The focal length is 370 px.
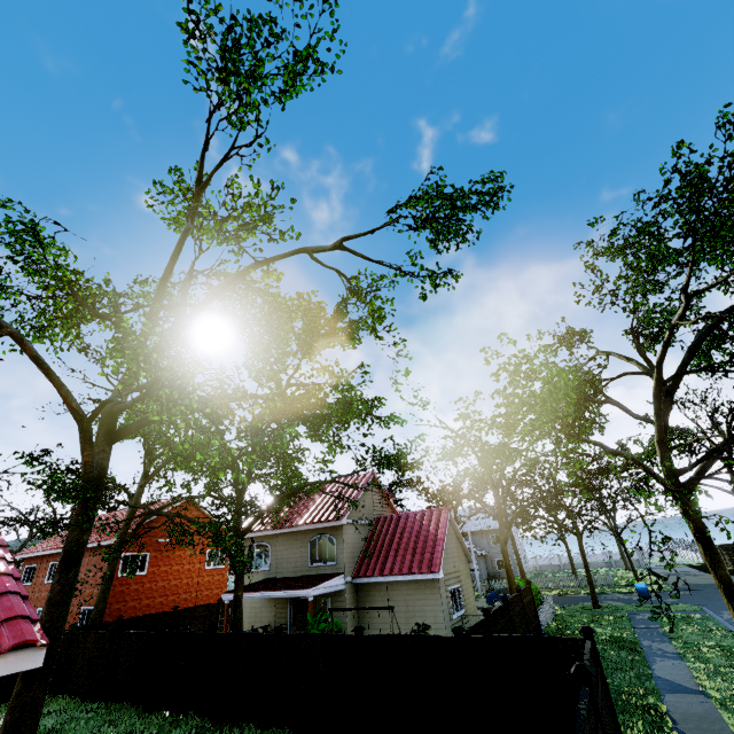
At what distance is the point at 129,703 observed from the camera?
13859mm

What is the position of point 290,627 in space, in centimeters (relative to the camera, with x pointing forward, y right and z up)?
(2094, -435, -1489)

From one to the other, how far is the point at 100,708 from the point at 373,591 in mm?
12292

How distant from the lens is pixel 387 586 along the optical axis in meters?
20.1

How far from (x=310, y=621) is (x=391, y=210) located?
804 inches

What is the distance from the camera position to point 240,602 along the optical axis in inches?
581

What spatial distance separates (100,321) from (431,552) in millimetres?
21330

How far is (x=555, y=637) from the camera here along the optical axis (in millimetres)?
8453

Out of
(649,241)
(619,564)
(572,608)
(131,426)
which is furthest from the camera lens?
(619,564)

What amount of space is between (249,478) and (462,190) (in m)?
16.4

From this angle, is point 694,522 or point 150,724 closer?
point 694,522

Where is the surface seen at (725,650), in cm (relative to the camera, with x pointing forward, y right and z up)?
(1473, 1439, -1140)

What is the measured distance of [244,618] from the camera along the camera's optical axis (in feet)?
73.9

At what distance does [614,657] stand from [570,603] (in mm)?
16758

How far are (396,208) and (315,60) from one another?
24.0ft

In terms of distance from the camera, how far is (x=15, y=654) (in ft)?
14.6

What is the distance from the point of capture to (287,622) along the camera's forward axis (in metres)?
21.1

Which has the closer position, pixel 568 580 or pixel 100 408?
pixel 100 408

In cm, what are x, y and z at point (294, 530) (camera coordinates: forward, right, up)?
(2250, -446, -1002)

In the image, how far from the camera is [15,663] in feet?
14.5

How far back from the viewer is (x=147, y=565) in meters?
26.6

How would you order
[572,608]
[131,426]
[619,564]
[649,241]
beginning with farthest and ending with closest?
[619,564]
[572,608]
[649,241]
[131,426]
